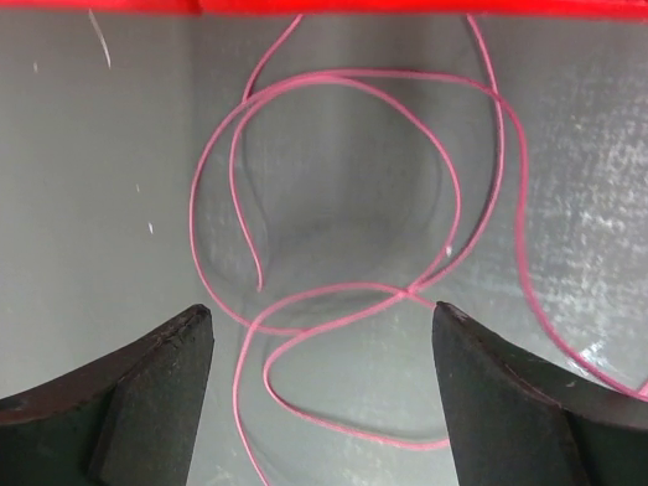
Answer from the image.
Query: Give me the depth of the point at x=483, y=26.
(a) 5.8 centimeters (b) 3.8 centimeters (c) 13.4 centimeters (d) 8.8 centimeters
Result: (c)
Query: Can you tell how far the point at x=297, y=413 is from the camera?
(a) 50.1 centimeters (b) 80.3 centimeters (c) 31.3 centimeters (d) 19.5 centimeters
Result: (d)
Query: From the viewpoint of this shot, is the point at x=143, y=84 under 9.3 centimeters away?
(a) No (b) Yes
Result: (a)
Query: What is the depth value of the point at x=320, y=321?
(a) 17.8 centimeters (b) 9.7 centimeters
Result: (a)
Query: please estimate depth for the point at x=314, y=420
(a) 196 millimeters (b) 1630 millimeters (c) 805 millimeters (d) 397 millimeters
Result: (a)
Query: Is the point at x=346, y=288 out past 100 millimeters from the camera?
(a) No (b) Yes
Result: (b)
